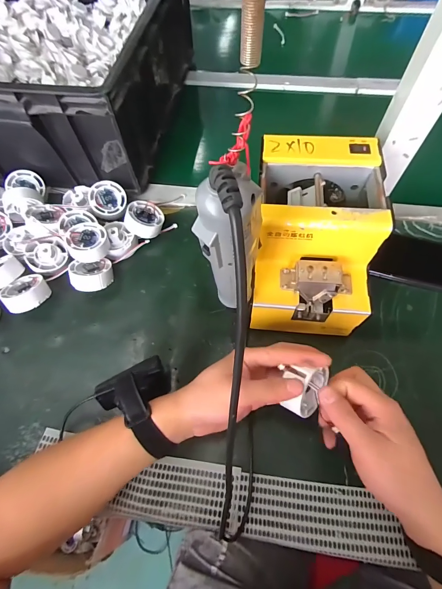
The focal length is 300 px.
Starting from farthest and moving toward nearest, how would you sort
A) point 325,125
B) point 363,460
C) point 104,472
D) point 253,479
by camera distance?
point 325,125 > point 253,479 > point 104,472 > point 363,460

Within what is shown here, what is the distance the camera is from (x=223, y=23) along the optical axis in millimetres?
869

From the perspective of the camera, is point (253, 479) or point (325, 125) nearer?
point (253, 479)

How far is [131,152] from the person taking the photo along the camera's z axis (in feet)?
1.467

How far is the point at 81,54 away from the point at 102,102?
0.296 meters

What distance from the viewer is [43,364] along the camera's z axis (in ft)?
1.267

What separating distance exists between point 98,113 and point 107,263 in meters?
0.186

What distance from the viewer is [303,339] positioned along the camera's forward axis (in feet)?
1.256

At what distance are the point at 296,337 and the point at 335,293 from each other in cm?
9.3

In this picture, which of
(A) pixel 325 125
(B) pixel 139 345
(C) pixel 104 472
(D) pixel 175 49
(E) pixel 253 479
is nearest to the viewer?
(C) pixel 104 472

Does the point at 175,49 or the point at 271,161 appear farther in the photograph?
the point at 175,49

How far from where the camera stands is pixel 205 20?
87.2cm

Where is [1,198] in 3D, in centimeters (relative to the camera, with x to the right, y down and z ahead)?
(-33.4, -14.6, 46.3)

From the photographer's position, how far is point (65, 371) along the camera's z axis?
37.6cm

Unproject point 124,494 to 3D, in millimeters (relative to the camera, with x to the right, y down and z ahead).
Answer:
(-94, 193, 294)

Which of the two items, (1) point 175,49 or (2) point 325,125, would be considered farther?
(2) point 325,125

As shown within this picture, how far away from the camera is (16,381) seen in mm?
382

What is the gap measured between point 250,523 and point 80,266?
1.170 feet

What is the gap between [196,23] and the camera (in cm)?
87.9

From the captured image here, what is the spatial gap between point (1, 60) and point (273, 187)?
0.555m

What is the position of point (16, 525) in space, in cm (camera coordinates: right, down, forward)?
(-17.1, 19.3, 25.4)

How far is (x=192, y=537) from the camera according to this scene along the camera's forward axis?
0.477m

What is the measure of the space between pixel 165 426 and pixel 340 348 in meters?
0.229
